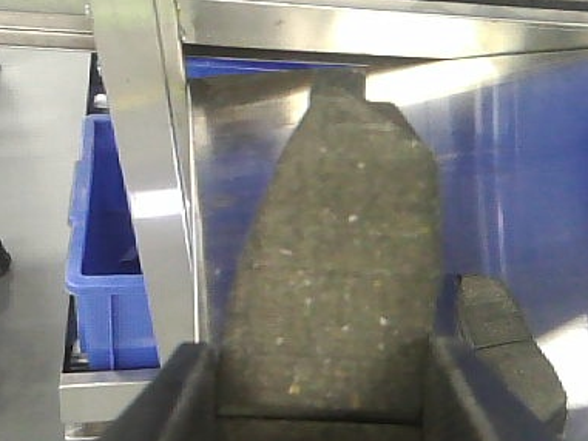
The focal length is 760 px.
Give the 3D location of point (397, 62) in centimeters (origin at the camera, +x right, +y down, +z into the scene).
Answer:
(8.8, -13.5, 64.3)

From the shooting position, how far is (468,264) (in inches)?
17.66

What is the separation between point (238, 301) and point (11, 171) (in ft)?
5.961

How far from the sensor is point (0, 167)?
1.823 metres

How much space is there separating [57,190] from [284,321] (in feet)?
5.674

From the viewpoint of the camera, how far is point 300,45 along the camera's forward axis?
2.033 ft

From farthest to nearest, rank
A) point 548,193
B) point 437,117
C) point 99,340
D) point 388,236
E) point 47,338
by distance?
point 47,338 → point 99,340 → point 437,117 → point 548,193 → point 388,236

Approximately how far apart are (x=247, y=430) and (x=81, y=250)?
78.1 centimetres

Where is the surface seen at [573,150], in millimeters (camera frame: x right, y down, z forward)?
(201, -50, 540)

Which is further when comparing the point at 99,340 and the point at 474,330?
the point at 99,340

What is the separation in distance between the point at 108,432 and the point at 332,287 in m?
0.037

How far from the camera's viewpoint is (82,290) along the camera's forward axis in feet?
2.703

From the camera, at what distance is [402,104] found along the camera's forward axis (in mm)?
590

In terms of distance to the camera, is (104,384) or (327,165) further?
(104,384)

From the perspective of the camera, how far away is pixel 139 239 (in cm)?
70.9

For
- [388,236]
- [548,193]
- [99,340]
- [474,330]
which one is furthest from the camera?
[99,340]

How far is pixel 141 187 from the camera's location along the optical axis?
67.3 cm

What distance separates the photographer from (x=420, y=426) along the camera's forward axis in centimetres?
10.9

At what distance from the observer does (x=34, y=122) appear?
6.447 ft

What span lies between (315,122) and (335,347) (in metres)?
0.038

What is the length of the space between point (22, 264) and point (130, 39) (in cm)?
109.5

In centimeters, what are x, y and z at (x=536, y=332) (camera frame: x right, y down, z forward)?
(13.0, 6.0, 40.8)

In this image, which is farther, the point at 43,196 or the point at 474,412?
the point at 43,196
